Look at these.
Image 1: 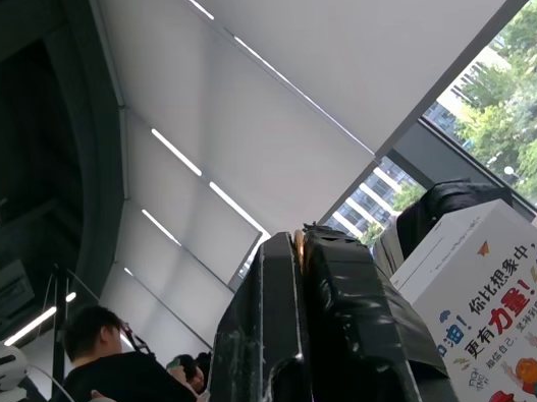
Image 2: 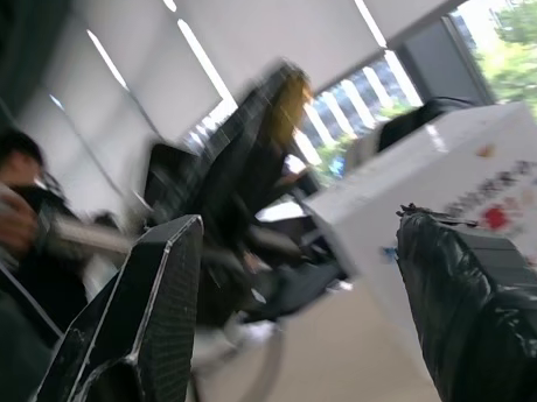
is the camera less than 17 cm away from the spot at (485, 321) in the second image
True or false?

true

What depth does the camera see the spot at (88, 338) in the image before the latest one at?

114.0 cm

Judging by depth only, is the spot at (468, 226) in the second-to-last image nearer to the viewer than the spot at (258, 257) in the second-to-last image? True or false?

false

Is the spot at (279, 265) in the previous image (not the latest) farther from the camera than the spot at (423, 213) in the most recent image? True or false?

false

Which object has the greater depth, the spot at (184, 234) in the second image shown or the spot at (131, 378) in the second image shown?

the spot at (184, 234) in the second image shown

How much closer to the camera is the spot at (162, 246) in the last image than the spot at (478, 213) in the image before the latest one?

29.1 cm

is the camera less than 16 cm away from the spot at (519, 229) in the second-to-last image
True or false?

false

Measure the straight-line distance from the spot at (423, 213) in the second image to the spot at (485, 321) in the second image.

3.2 cm

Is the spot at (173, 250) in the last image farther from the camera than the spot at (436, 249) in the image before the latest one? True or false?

false

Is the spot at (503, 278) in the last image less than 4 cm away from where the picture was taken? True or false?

false

